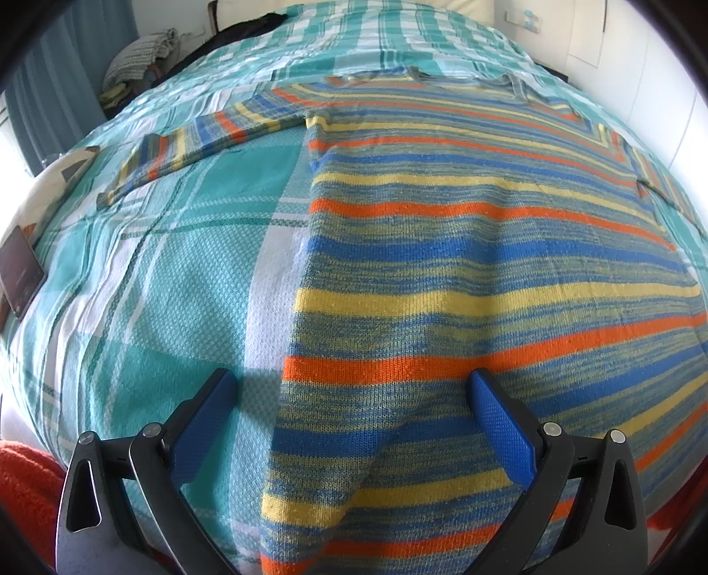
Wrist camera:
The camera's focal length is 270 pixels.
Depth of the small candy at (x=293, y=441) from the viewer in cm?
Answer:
I don't see the small candy anywhere in the frame.
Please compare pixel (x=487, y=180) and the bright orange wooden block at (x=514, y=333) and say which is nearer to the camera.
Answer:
I can't spot any bright orange wooden block.
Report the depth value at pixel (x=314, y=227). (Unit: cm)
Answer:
Estimated at 12.5 cm.
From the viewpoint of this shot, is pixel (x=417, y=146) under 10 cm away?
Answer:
no
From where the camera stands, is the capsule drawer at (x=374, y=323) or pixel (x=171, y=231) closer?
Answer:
No capsule drawer in view, so I can't say.
